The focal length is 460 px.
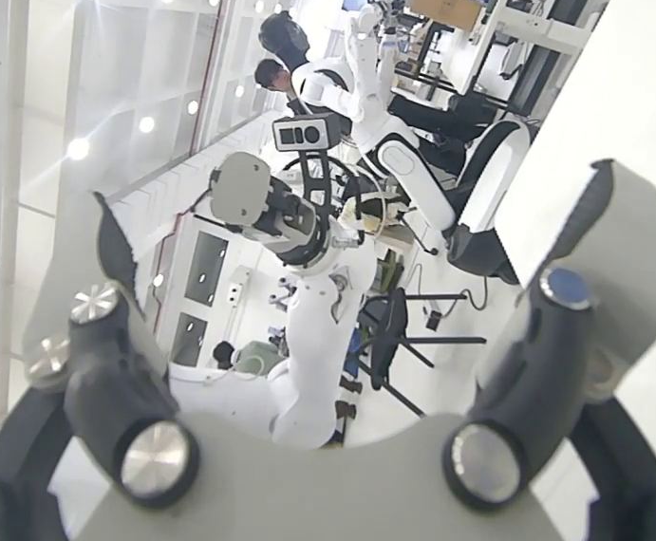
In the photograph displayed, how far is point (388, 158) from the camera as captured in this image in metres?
1.789

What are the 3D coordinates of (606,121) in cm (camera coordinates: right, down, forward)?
(29.7, -15.9, 42.0)

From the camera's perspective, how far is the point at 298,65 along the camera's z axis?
5.560ft

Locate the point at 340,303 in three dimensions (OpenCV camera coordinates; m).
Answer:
(0.020, 0.030, 0.533)

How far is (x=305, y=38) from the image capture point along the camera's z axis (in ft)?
5.464

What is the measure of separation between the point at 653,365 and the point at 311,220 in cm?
27.3

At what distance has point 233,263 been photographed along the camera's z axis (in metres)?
5.552

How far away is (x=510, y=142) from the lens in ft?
5.322

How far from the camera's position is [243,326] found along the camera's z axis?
5.753m

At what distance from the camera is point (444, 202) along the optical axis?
1930 mm

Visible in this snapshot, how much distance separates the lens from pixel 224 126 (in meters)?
5.831

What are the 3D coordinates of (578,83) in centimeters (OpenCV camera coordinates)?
(32.0, -23.6, 49.1)

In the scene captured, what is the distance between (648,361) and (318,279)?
29.8 centimetres

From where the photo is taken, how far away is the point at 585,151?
1.464 ft
